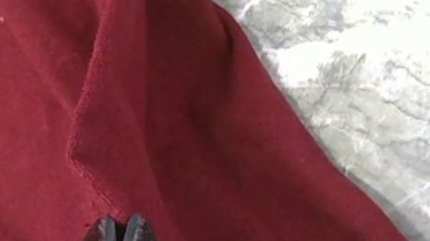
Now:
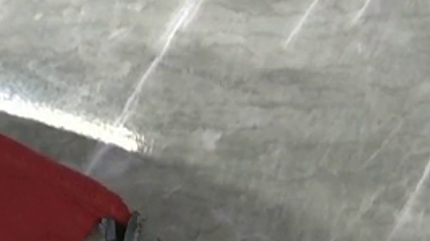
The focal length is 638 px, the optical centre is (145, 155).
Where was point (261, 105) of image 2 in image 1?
out of view
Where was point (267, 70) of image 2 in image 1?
out of view
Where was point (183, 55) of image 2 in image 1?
out of view
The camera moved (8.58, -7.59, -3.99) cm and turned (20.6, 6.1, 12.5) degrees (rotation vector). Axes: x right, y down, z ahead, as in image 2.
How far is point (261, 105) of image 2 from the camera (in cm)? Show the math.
Match in image 1: out of view, so can't triangulate
Estimated depth ≈ 25.0 cm
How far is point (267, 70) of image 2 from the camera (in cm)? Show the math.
Match in image 1: out of view, so can't triangulate
Estimated depth ≈ 25.0 cm
